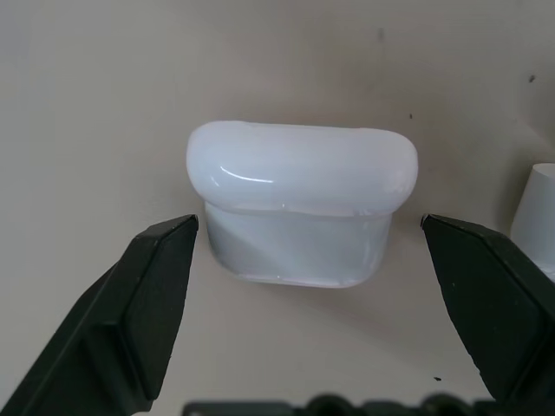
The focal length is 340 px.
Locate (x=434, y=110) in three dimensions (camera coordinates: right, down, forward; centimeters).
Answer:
(4.2, -2.6, 9.0)

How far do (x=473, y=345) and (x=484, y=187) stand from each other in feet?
0.15

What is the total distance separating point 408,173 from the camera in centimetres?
7.4

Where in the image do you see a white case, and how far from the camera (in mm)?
[300,213], 78 mm

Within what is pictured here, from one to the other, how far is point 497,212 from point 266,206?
0.07 m

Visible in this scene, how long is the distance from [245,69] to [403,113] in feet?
0.14

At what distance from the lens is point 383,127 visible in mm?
92

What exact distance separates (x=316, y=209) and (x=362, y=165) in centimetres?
1.4

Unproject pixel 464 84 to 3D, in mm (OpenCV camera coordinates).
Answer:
(48, -32, 87)

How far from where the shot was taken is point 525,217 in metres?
0.09

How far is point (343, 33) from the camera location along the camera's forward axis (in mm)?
85

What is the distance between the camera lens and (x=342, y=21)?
0.276 feet

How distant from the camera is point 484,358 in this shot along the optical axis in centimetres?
7.2

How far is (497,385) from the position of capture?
68mm

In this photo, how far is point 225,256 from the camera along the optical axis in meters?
0.09
